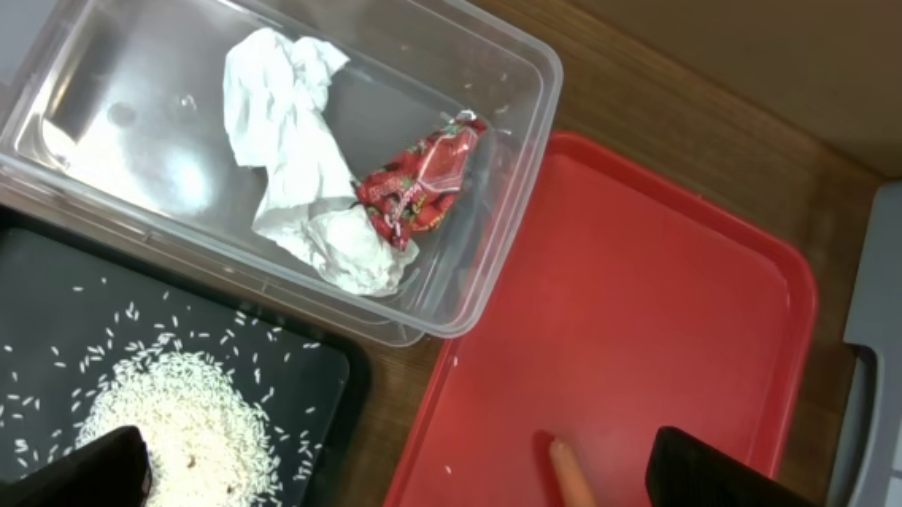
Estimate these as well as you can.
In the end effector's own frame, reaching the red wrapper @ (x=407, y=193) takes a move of 0.003 m right, 0.035 m down and 0.271 m forward.
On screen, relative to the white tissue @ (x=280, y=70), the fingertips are lower.
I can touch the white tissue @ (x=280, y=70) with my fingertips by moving 0.080 m left, 0.042 m up and 0.287 m forward.
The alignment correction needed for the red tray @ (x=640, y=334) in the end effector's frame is 0.192 m right and 0.156 m down.
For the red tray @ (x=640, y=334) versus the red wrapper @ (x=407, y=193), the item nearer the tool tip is the red wrapper.
